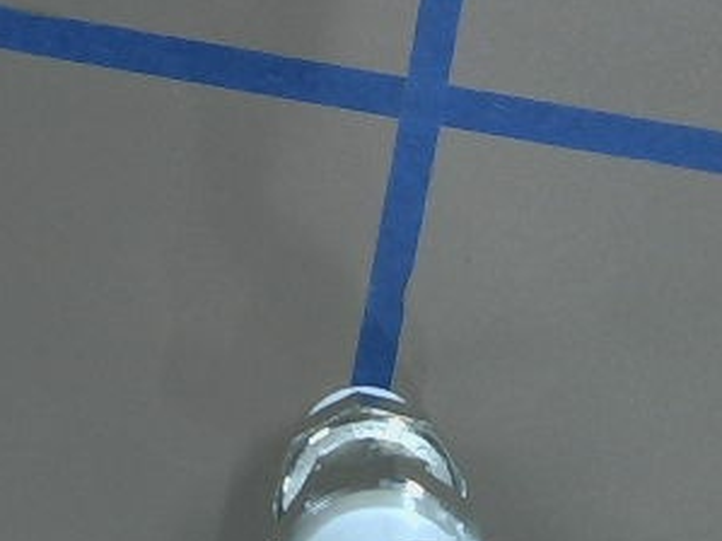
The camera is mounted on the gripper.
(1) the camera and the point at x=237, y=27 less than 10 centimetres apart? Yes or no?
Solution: No.
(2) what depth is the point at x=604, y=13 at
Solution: I'd say 26.2 centimetres.
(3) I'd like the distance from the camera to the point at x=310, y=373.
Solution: Approximately 27.5 centimetres.
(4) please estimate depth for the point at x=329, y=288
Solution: Looks like 27.1 centimetres.
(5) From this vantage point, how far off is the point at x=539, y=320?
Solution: The point at x=539, y=320 sits about 27.5 centimetres away.
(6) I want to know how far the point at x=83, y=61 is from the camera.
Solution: Around 25.9 centimetres.
